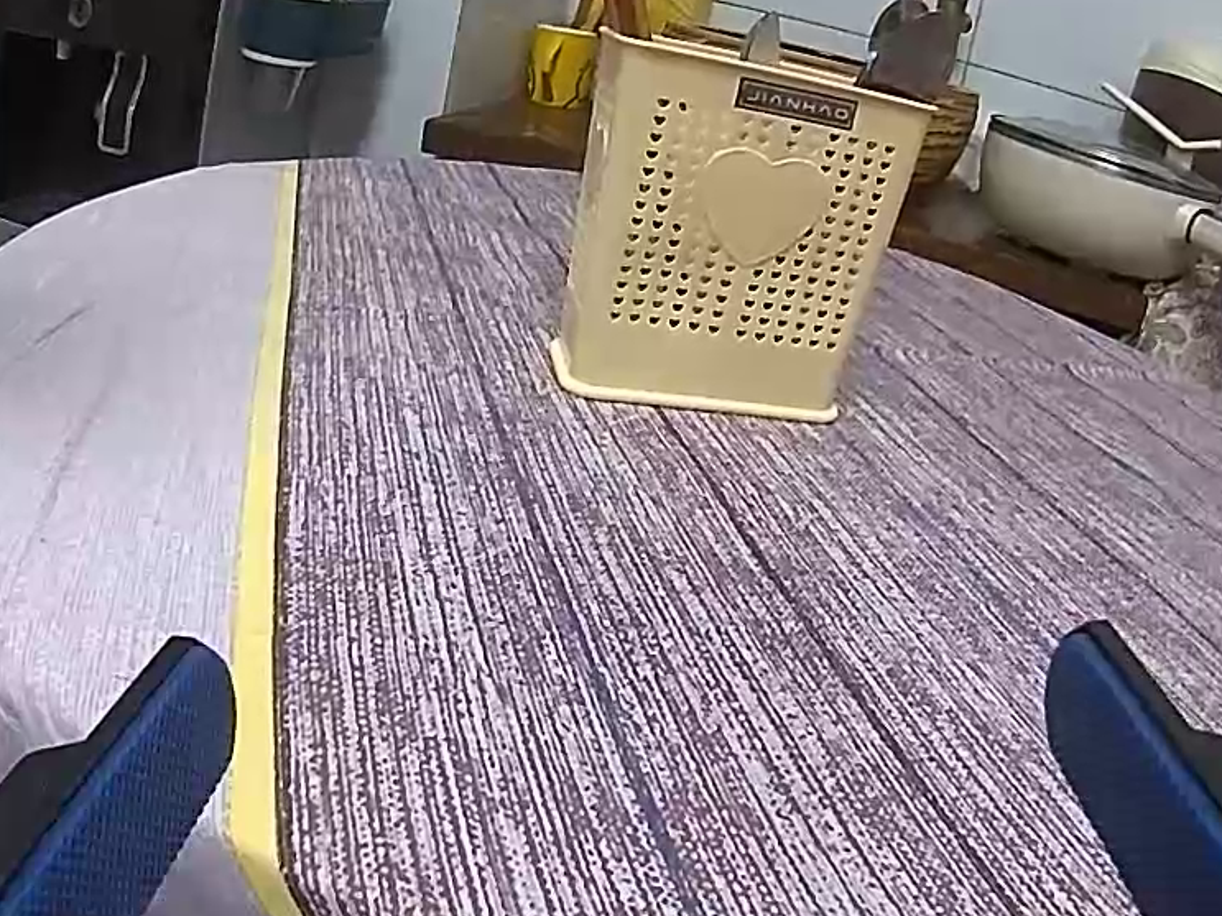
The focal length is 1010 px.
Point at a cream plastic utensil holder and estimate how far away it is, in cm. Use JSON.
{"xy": [735, 204], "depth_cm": 41.9}
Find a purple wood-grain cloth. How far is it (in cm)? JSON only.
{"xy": [689, 851], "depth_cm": 21.0}
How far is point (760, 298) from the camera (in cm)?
44.1
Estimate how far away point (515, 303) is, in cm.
53.5
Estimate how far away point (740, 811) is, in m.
0.226
